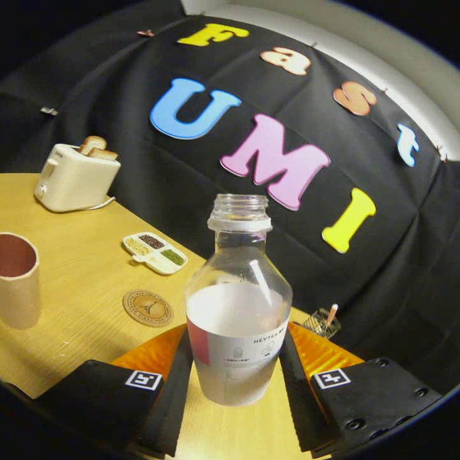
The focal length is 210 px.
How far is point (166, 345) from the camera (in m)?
0.10
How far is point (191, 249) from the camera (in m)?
0.77
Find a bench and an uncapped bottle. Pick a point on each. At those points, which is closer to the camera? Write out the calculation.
Bench: pixel (81, 282), depth ≈ 26.2 cm
Uncapped bottle: pixel (239, 306), depth ≈ 9.1 cm
Depths: 9.1 < 26.2
Closer to the camera: uncapped bottle
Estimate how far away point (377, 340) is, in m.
0.68
